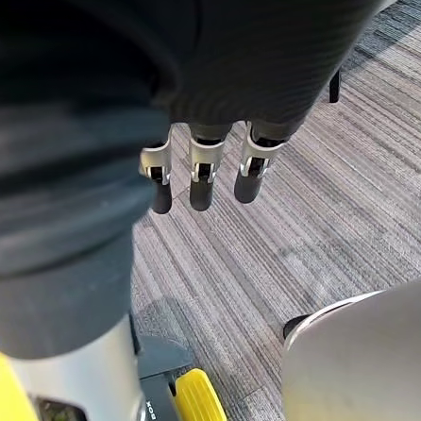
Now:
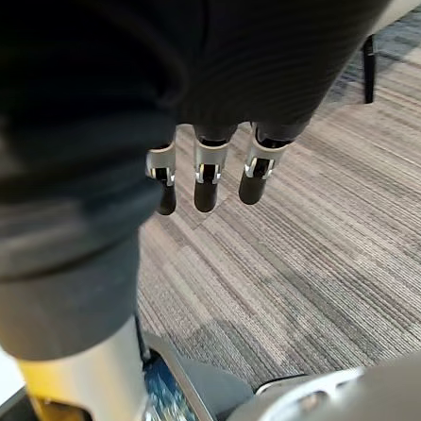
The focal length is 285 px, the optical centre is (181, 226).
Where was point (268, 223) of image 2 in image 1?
[222, 213]
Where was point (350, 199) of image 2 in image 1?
[294, 199]
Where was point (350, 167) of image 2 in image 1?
[301, 168]
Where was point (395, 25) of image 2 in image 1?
[379, 16]
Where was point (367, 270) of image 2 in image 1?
[294, 267]
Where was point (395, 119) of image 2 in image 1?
[353, 123]
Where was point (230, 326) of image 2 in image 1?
[176, 301]
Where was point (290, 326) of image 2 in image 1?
[223, 307]
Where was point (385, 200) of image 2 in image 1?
[323, 204]
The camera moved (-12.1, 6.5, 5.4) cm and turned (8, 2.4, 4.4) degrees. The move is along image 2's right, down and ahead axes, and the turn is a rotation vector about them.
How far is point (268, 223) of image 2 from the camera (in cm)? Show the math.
In image 1: (222, 213)
Lens distortion: small
Without the rotation = (222, 213) rotated by (-8, -2.4, -4.4) degrees = (210, 250)
Shift in x = 210 - 268 = -58 px
Pixels from centre = 210 - 181 = 29 px
Depth = (focal length * move right - pixels from centre * move ahead) / shift = (285 * (-12.1) - 29 * 5.4) / (-58) = (-3448.5 - 156.6) / (-58) = -3605.1 / (-58) = 62.2 cm
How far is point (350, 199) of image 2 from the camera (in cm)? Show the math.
In image 1: (294, 199)
Lens distortion: small
Without the rotation = (294, 199) rotated by (-8, -2.4, -4.4) degrees = (279, 231)
Shift in x = 279 - 350 = -71 px
Pixels from centre = 279 - 181 = 98 px
Depth = (focal length * move right - pixels from centre * move ahead) / shift = (285 * (-12.1) - 98 * 5.4) / (-71) = (-3448.5 - 529.2) / (-71) = -3977.7 / (-71) = 56.0 cm
